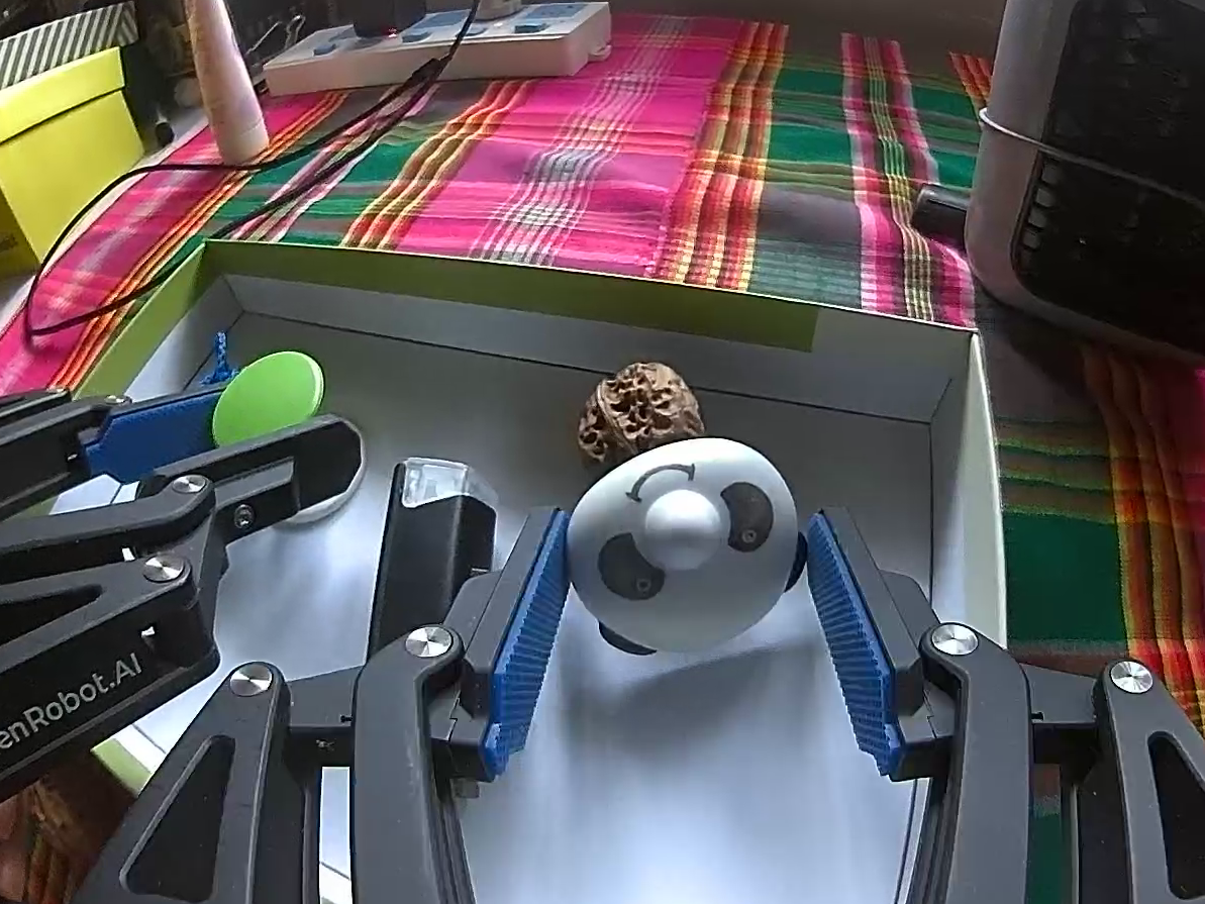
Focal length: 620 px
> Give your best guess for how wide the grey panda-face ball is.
Approximately 4.4 cm
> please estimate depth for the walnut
Approximately 12.8 cm
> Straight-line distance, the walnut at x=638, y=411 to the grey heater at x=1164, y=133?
Approximately 15.1 cm
